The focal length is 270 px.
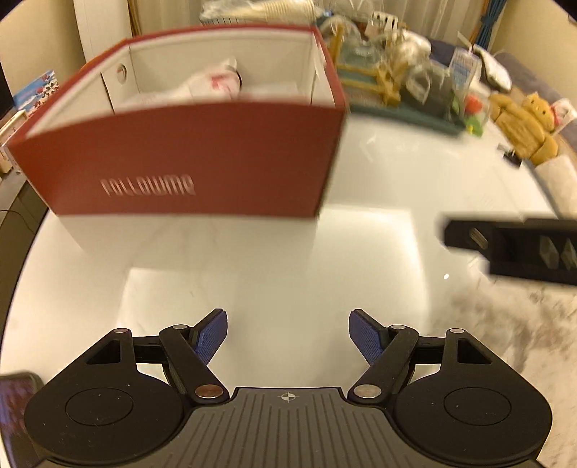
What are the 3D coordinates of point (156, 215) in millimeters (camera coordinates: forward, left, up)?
(203, 110, 27)

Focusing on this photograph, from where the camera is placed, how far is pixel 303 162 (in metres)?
0.168

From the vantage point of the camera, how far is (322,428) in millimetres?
47

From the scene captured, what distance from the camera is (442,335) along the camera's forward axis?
163 mm

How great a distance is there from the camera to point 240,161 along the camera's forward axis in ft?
0.548

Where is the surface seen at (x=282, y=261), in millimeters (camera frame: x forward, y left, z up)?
(188, 5, -9)

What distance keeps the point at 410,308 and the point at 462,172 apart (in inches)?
8.28

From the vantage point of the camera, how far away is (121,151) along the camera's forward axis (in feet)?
0.483

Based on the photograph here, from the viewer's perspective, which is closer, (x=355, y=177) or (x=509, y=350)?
(x=509, y=350)

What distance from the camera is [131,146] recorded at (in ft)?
0.479

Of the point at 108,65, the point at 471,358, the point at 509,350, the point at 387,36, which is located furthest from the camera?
the point at 387,36

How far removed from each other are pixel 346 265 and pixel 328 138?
89 mm

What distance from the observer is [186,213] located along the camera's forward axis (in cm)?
20.3

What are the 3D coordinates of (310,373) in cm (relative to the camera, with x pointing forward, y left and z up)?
(14.7, -1.2, -7.4)

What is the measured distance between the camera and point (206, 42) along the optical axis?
0.259 meters

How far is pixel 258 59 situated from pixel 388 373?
0.360 metres

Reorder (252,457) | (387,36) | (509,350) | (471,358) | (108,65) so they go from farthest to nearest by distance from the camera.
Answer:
(387,36) > (108,65) > (509,350) > (471,358) > (252,457)

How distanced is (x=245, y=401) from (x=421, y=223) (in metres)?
0.214

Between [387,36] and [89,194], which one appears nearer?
[89,194]

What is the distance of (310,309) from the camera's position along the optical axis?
17.0 cm

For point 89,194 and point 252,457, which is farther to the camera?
point 89,194

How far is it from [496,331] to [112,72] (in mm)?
491

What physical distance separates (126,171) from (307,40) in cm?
26.5
